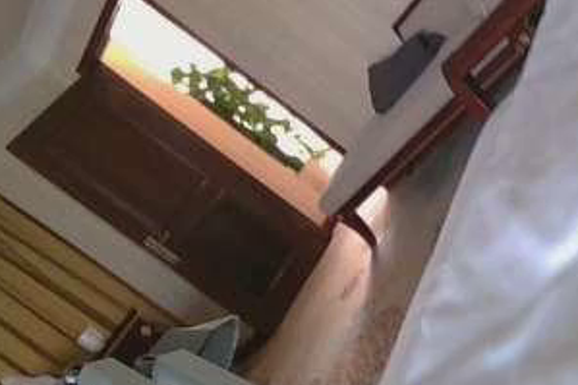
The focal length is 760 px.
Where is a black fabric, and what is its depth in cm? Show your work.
Pixel: (393, 74)
Edges: (371, 97), (429, 32)
Span in pixels = sqrt((429 - 371)**2 + (97 - 32)**2) = 87 px
Real span ~ 43.7 cm
Depth = focal length * real span / span in pixels = 760 * 43.7 / 87 = 381.7 cm
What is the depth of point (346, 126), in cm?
446.8
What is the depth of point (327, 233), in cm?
508.8
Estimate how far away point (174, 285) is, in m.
4.63
